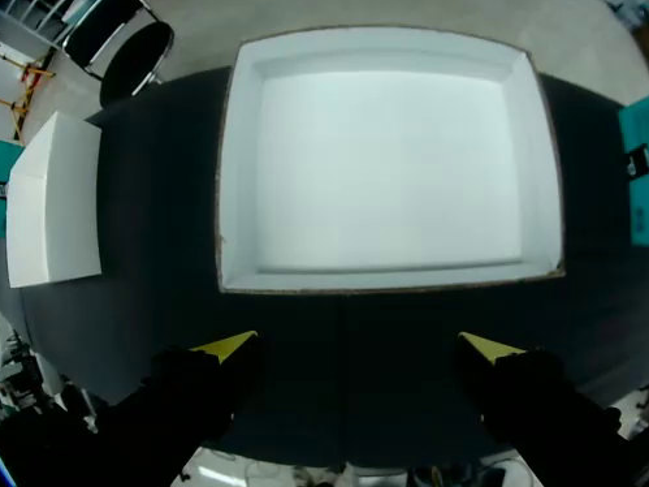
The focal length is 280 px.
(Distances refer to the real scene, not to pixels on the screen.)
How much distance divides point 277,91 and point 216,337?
0.373 meters

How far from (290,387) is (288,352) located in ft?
0.195

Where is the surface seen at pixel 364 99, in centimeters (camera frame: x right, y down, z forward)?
(5.1, -19.7, 33.8)

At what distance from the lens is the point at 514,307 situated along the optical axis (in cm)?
31.8

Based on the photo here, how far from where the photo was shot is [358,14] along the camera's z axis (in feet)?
1.938

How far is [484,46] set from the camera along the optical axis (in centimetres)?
23.3

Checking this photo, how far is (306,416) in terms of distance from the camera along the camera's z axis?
36.4cm

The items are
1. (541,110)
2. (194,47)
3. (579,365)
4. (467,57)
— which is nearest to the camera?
(541,110)

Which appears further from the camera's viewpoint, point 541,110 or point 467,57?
point 467,57

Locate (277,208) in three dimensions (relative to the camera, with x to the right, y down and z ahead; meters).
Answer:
(-0.062, -0.045, 0.356)

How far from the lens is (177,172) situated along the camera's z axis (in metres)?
0.380

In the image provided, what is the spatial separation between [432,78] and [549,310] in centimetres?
39.8

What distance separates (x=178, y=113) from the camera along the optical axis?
14.96 inches

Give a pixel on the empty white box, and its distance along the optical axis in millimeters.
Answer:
(385, 163), 337 millimeters

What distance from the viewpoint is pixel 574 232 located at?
0.982 ft

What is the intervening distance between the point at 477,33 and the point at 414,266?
775mm

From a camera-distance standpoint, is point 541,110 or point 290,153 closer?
point 541,110

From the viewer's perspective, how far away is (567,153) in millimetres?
296
